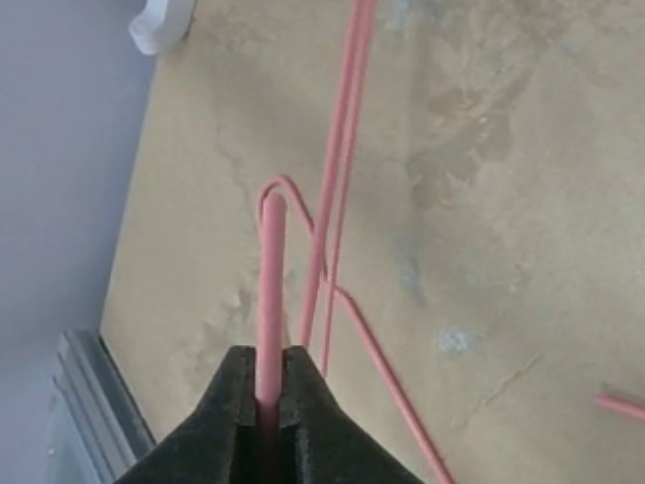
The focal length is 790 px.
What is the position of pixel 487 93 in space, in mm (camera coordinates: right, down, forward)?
(63, -57, 312)

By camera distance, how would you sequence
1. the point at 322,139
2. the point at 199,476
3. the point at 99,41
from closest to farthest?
the point at 199,476, the point at 322,139, the point at 99,41

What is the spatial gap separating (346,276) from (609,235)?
0.143 metres

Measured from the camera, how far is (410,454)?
349mm

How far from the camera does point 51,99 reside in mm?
570

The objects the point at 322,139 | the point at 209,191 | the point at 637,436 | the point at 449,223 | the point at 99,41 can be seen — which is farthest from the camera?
the point at 99,41

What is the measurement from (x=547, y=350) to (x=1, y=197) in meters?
0.452

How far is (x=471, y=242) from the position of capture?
32.0 centimetres

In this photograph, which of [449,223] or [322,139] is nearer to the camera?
[449,223]

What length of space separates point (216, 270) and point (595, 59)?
0.917 ft

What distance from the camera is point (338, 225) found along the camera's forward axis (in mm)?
386

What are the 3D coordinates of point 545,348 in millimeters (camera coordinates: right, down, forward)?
(81, 39, 291)

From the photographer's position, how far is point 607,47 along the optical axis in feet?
0.884

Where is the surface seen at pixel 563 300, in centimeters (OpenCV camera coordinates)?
(8.5, 2.1, 28.4)

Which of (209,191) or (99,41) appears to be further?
(99,41)

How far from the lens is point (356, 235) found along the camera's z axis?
37.7cm

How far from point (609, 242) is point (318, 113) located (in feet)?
0.576

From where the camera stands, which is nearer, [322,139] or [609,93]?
[609,93]

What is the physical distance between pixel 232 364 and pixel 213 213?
366 millimetres

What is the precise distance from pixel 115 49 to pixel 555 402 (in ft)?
1.377

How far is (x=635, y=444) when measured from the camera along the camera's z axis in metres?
0.262

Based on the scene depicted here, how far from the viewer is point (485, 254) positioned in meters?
0.314

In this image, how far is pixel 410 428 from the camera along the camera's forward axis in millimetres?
349
